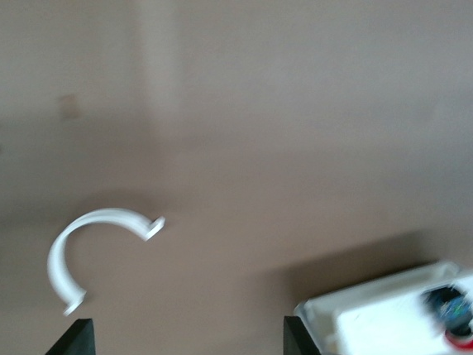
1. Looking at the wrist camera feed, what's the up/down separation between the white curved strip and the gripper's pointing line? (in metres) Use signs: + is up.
0.007
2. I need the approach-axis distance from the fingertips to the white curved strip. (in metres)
0.292
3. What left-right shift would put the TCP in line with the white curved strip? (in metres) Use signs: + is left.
0.096
